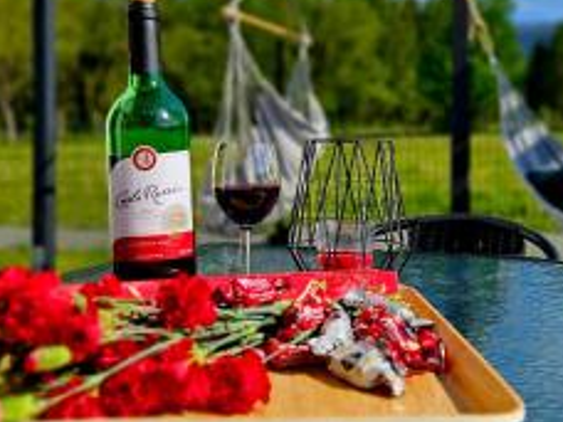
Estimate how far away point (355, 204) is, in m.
1.062
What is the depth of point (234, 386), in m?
0.588
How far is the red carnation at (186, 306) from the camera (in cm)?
66.4
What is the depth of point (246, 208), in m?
1.132
